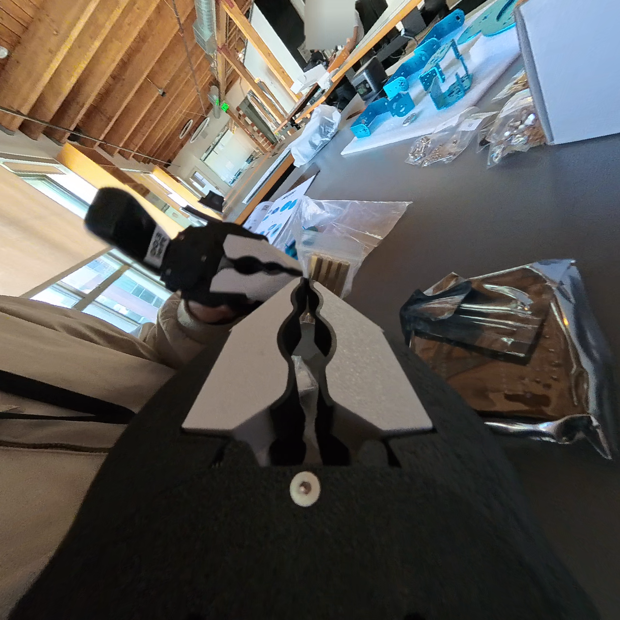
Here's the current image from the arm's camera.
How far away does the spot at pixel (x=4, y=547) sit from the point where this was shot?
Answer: 16.9 centimetres
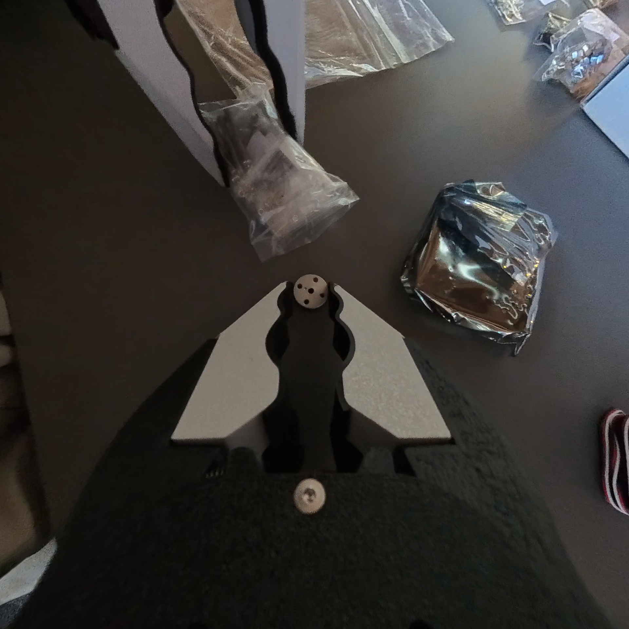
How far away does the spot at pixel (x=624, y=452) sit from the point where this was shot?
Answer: 13.0 centimetres
